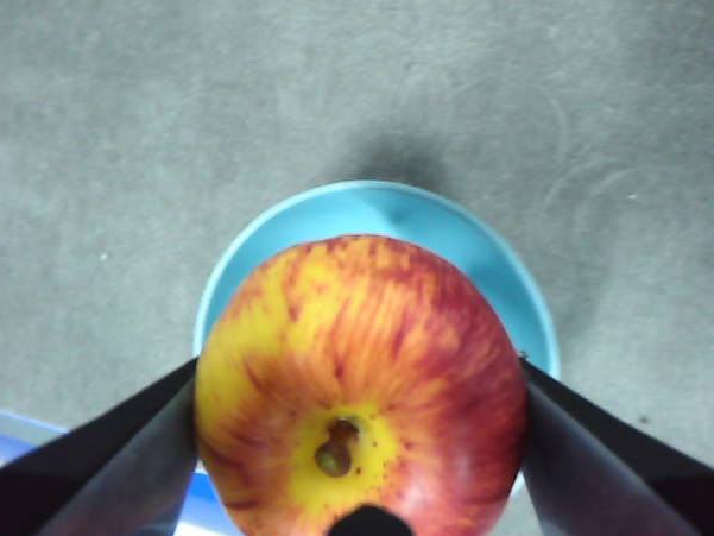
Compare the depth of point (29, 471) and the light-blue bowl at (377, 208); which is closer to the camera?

point (29, 471)

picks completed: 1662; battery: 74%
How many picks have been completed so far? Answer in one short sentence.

So far, 1662 picks have been completed.

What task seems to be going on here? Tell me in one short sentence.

The gripper is holding an apple over a light-blue bowl, seemingly to put it in or take it out.

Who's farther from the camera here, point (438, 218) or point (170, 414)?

point (438, 218)

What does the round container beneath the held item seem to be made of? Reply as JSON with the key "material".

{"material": "plastic"}

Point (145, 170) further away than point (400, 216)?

yes

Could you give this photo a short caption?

Red and yellow apple above a blue bowl

